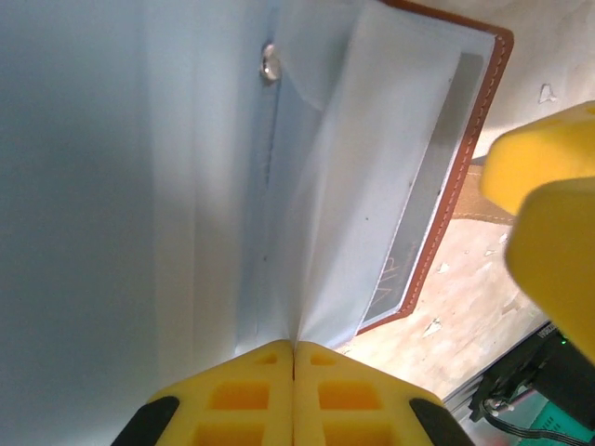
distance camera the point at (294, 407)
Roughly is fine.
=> 6 cm.
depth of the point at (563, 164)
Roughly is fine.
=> 8 cm.
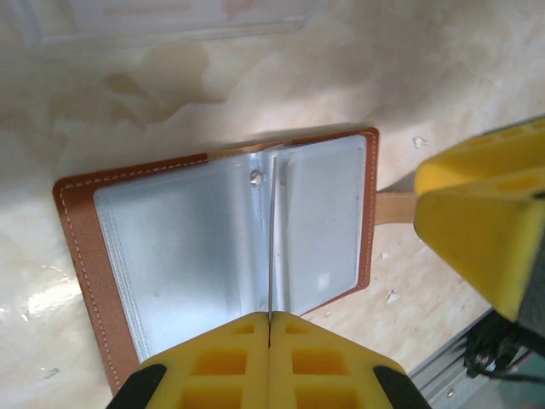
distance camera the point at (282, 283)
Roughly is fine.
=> 17 cm.
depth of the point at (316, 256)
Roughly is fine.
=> 18 cm.
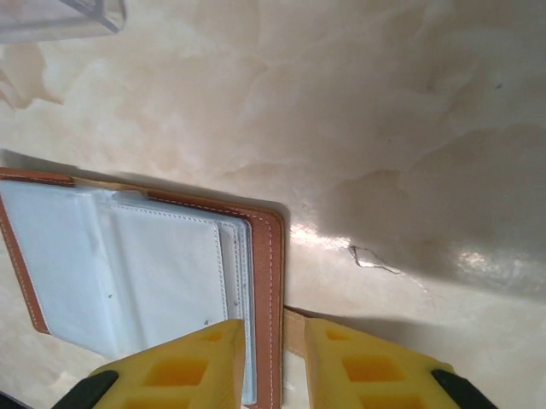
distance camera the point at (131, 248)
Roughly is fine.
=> 14 cm.
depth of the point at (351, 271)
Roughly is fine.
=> 11 cm.
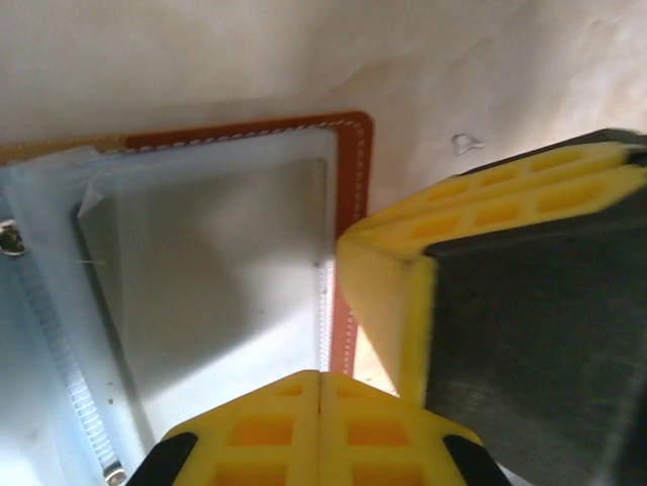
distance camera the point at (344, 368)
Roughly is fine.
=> 14 cm.
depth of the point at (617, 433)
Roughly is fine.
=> 6 cm.
